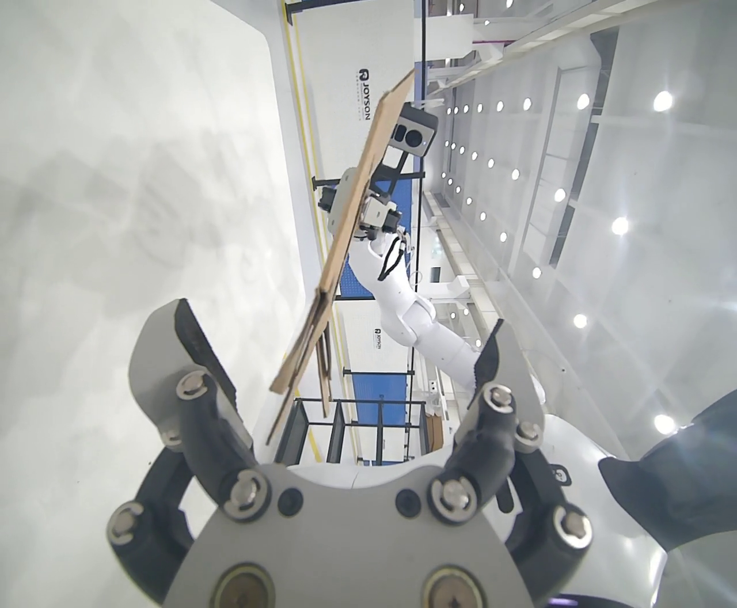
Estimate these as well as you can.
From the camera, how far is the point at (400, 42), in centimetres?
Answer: approx. 220.1 centimetres
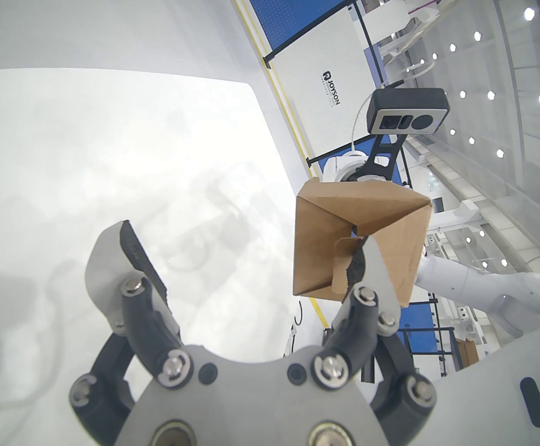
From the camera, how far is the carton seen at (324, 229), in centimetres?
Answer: approx. 14.8 centimetres
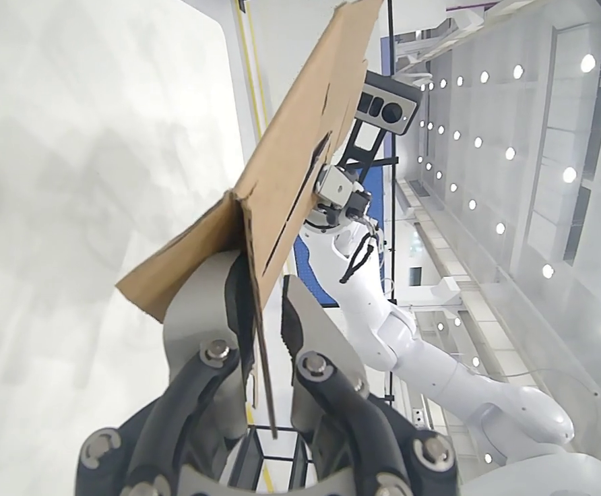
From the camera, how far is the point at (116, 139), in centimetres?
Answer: approx. 29.7 centimetres
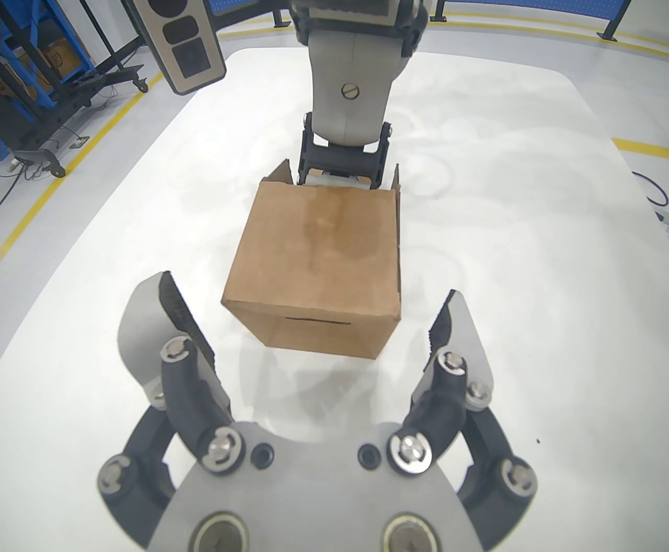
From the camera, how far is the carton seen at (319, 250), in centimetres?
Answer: approx. 11.8 centimetres
